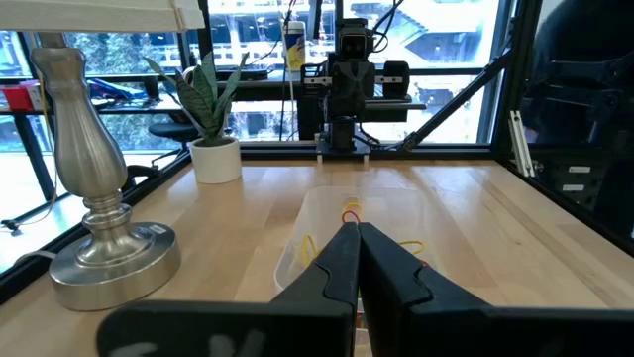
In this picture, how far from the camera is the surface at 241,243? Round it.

Depth: 44 cm.

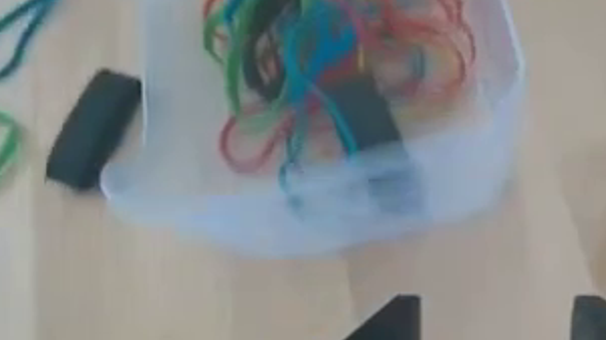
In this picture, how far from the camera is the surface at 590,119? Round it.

Depth: 26 cm.

